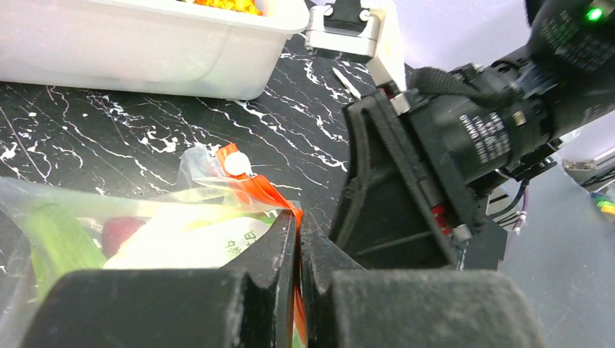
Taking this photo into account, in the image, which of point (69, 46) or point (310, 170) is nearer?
point (69, 46)

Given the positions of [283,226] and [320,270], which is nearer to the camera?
[320,270]

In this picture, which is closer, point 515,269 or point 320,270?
point 320,270

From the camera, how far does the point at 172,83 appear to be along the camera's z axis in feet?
1.29

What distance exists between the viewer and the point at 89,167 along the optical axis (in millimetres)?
332

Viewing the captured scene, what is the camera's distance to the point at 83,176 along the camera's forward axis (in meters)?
0.32

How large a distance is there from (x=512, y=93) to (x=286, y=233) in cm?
14.1

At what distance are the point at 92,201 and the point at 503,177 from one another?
0.55m

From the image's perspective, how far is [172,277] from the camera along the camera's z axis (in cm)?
3.5

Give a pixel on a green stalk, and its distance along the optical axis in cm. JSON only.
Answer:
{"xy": [58, 247], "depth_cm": 28.8}

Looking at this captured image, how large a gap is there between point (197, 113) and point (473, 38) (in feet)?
1.91

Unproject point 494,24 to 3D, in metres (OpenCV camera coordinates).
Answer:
(0.382, -0.304, 0.615)

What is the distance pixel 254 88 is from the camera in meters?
0.44

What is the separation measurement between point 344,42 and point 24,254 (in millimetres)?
318

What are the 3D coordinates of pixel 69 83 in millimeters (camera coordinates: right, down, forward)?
(-270, -110, 361)

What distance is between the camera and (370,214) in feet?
0.55

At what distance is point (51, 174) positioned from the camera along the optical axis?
1.033 ft

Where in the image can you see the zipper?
(265, 191)

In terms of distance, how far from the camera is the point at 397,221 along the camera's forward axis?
167mm
